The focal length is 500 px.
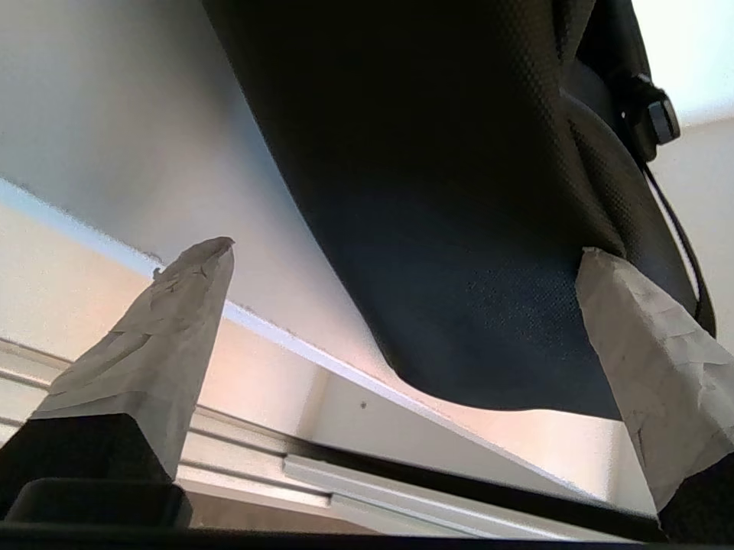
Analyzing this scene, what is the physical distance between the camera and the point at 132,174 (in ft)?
0.439

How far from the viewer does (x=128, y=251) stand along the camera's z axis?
0.133 m

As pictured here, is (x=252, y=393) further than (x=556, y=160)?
Yes

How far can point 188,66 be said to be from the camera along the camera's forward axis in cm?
15.1

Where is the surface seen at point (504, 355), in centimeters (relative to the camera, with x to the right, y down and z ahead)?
(4.3, 2.5, 15.6)

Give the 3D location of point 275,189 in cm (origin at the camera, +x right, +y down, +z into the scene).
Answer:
(-3.2, -2.9, 17.3)

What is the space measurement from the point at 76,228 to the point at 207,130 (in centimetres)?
5.1

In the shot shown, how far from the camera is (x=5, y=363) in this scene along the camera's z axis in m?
0.499

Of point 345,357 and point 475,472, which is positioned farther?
point 475,472

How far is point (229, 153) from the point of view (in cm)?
15.9

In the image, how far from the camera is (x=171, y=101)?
14.5 cm

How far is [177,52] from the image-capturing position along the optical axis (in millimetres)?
148

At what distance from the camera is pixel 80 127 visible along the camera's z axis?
12.4cm

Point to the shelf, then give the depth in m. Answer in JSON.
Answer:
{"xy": [64, 115], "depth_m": 0.122}

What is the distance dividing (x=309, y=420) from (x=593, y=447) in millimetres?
472

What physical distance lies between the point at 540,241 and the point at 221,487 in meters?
0.704

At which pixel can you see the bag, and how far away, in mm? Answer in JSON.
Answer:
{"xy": [453, 230], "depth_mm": 119}

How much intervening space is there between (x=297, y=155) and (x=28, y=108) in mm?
64

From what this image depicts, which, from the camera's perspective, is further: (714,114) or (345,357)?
(714,114)
